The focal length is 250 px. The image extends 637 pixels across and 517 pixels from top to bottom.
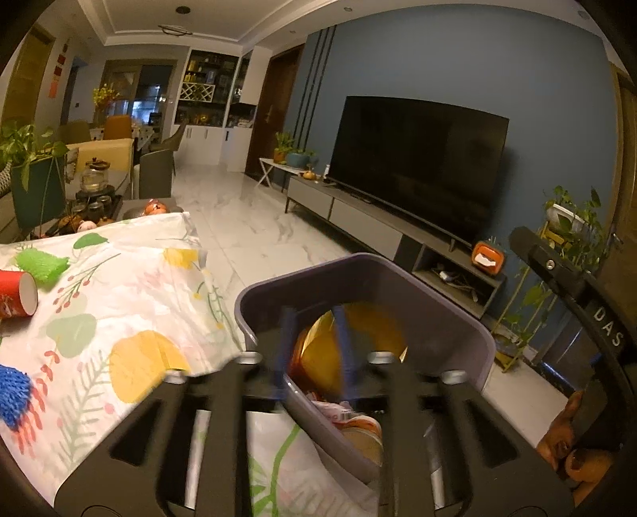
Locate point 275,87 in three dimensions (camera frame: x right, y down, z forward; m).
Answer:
(-0.649, -2.637, 3.134)

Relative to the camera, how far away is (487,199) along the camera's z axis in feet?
3.627

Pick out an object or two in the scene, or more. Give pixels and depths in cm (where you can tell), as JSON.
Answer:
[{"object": "yellow wrapper", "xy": [321, 362]}, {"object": "blue mesh scrubber", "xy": [14, 392]}, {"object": "counter", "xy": [131, 302], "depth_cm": 18.7}, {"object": "red paper cup", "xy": [14, 290]}, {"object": "green mesh scrubber", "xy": [42, 261]}]

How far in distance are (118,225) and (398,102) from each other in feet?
6.025

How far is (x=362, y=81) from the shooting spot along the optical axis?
1843 millimetres

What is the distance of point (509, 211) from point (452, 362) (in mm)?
1361

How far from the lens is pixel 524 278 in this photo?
100.6cm

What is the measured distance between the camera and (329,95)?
7.286ft

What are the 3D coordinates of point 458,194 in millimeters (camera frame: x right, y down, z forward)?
(855, -363, 1254)

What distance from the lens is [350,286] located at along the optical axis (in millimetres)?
325

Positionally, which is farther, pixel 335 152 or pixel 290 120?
pixel 290 120

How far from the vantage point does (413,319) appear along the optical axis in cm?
29.8

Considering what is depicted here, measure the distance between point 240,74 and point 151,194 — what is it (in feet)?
11.426

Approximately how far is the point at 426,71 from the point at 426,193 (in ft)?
3.343

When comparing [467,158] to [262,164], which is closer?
[467,158]

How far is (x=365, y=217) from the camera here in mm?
1546

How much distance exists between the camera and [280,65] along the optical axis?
9.851ft

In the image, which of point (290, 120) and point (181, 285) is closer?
point (181, 285)
